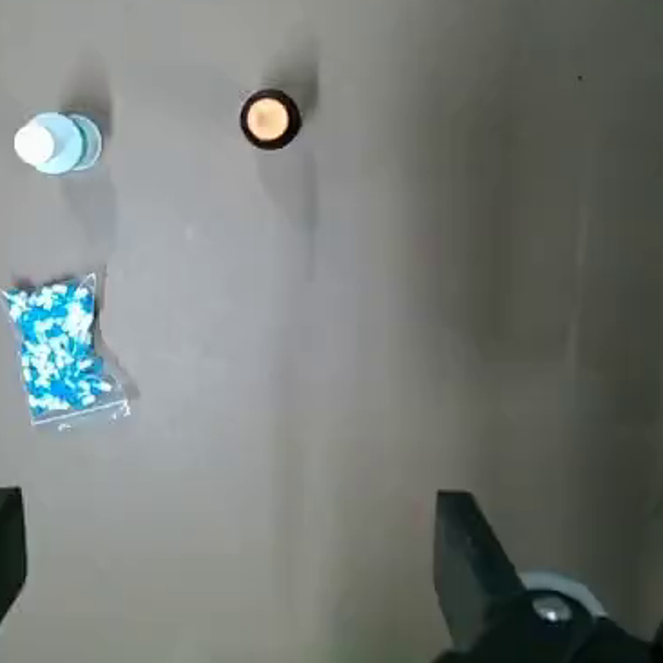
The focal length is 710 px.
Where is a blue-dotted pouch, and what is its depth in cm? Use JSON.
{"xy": [69, 383], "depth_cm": 63.1}
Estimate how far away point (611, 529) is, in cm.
64.8
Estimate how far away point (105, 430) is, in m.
0.649
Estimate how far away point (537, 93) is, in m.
0.575
